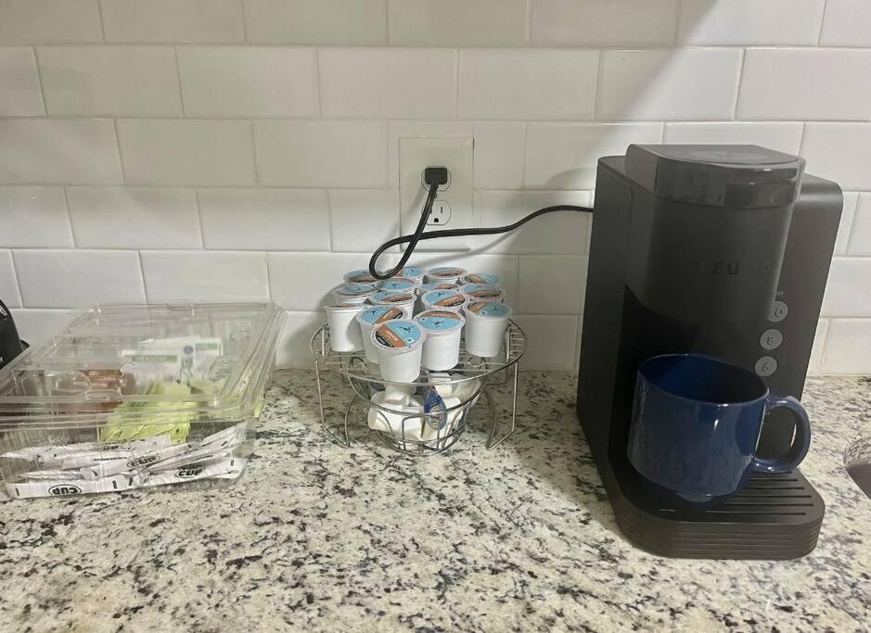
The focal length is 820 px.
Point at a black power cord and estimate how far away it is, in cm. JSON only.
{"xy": [425, 215], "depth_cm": 82.1}
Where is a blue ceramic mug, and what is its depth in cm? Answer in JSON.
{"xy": [704, 426], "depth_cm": 57.7}
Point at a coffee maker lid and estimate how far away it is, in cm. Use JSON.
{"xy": [716, 174], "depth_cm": 52.5}
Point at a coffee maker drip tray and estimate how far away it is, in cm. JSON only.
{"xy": [726, 524], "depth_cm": 59.3}
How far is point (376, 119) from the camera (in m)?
0.815
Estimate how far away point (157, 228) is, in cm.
86.2
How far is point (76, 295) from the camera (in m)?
0.891
